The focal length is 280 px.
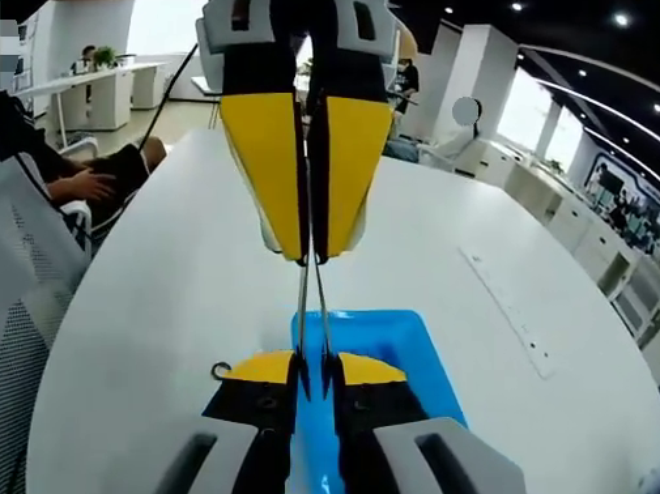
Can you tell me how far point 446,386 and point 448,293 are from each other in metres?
0.202

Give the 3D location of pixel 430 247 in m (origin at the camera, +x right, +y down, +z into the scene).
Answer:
(0.176, 0.003, 0.461)

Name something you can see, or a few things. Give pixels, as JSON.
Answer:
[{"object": "tweezers", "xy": [323, 307]}]

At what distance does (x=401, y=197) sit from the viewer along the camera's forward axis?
1.981 ft

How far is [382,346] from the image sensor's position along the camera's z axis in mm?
269

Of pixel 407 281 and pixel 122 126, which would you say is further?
pixel 122 126

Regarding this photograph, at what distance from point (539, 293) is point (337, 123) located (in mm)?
575

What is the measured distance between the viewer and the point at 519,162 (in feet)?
8.052

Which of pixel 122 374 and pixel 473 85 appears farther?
pixel 473 85

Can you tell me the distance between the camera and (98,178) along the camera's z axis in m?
0.584

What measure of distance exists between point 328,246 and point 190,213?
0.357 m

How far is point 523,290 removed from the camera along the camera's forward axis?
430mm

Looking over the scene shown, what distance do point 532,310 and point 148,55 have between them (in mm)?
5113

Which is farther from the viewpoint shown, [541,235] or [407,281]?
[541,235]

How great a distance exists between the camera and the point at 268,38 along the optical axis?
6.9 centimetres

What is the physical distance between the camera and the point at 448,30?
127.52 inches

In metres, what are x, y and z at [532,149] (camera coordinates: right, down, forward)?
(4.133, -1.874, 4.232)

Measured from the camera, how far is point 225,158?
0.541m
